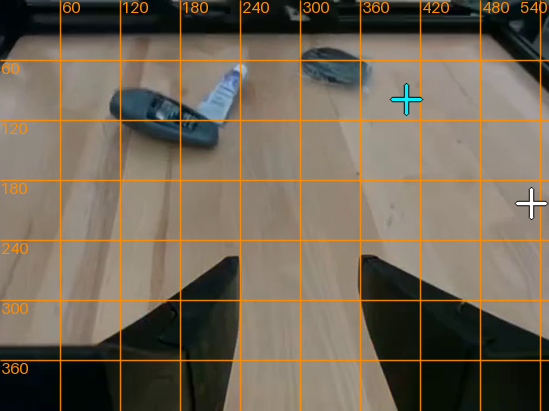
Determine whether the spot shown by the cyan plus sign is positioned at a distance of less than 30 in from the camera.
yes
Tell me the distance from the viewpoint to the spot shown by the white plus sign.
around 14.5 in
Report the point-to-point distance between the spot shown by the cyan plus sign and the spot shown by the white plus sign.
around 7.4 in
